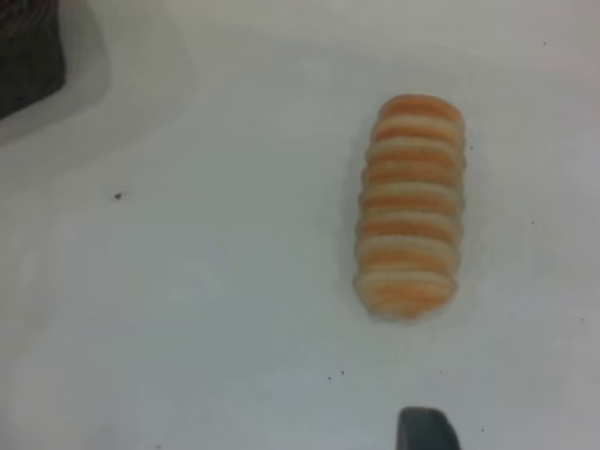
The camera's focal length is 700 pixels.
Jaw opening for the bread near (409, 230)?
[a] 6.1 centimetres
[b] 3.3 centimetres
[a]
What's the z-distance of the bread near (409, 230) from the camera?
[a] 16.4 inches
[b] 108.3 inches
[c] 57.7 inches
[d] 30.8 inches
[a]
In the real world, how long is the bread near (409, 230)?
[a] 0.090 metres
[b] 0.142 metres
[b]
